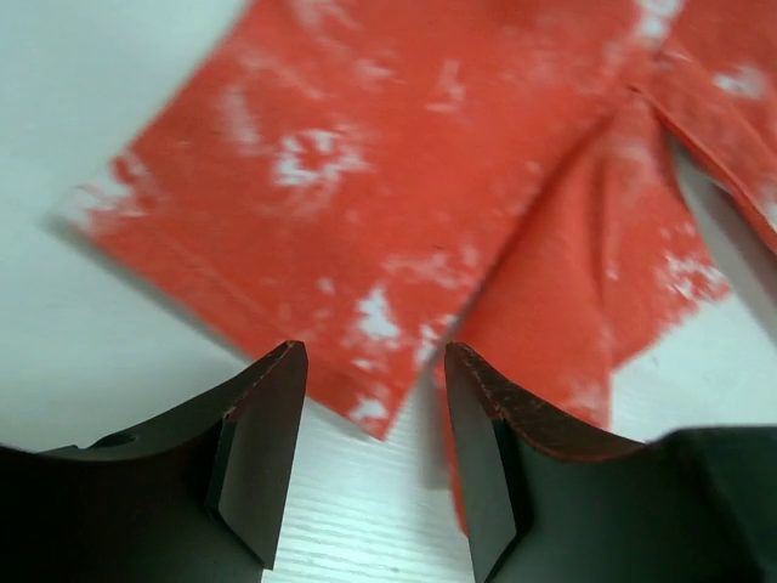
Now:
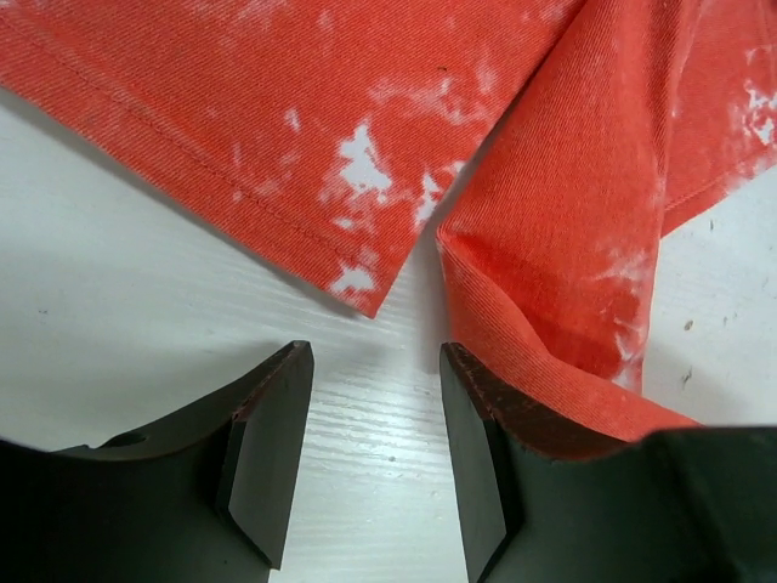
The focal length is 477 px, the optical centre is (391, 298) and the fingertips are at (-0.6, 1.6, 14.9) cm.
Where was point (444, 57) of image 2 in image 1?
[440, 240]
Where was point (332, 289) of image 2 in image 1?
[351, 417]
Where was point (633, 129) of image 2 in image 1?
[580, 292]
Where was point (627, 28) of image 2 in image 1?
[568, 222]
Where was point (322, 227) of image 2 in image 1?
[344, 367]
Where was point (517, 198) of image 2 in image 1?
[497, 344]
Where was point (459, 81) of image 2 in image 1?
[450, 257]
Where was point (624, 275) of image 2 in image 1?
[585, 404]
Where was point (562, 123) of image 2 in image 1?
[527, 287]
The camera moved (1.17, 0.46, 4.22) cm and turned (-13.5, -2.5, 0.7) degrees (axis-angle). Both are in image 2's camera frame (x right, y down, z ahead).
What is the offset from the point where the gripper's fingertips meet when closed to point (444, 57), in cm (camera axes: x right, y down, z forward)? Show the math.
In image 1: (440, 240)
Lens distortion: small
With the camera's turn undone = (440, 240) rotated by (13.5, 2.5, -0.7) degrees = (463, 119)
Parallax in y = 119 - 57 = 62 px
Pixels from centre = 119 - 298 = -179 px
Depth = (focal length * move down - pixels from centre * move ahead) / parallax = (477 * 0.46 - (-179) * 4.22) / 62 = (219.42 - (-755.38)) / 62 = 974.8 / 62 = 15.7 cm
Right of the camera = (x - centre x) * depth / focal length = (444 - 391) * 15.7 / 477 = 1.7 cm
Down from the camera = (y - centre y) * depth / focal length = (57 - 298) * 15.7 / 477 = -7.9 cm
From the fingertips = (right, down, depth) - fingertips = (1.7, -7.9, 15.7) - (-0.6, 1.6, 14.9) = (2.3, -9.5, 0.8) cm
If I closed now, would that point be between the fingertips? no
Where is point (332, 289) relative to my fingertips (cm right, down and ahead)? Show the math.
In image 1: (351, 417)
Lens distortion: small
With the camera's turn undone = (351, 417) rotated by (13.5, 2.5, -0.7) degrees = (374, 302)
Parallax in x = 374 - 332 = 42 px
Pixels from centre = 374 - 391 = -17 px
Depth = (focal length * move right - pixels from centre * move ahead) / parallax = (477 * 1.17 - (-17) * 4.22) / 42 = (558.09 - (-71.74)) / 42 = 629.83 / 42 = 15.0 cm
Right of the camera = (x - centre x) * depth / focal length = (332 - 391) * 15.0 / 477 = -1.9 cm
Down from the camera = (y - centre y) * depth / focal length = (289 - 298) * 15.0 / 477 = -0.3 cm
From the fingertips = (right, down, depth) - fingertips = (-1.9, -0.3, 15.0) - (-0.6, 1.6, 14.9) = (-1.3, -1.9, 0.1) cm
If I closed now, would that point be between the fingertips? no
